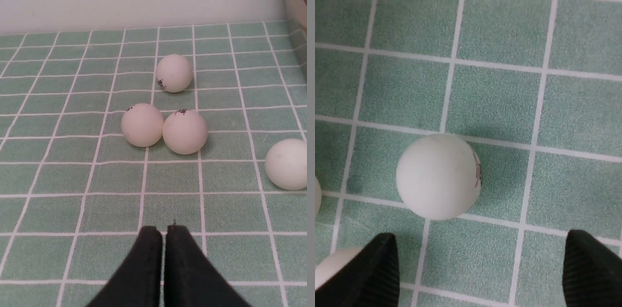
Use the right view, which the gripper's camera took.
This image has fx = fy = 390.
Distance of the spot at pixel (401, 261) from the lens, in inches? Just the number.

7.8

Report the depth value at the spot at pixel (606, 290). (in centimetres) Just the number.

8.6

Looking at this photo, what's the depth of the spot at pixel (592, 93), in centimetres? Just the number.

19.2

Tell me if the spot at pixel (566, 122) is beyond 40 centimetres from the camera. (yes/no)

No

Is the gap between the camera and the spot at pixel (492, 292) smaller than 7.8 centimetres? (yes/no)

No

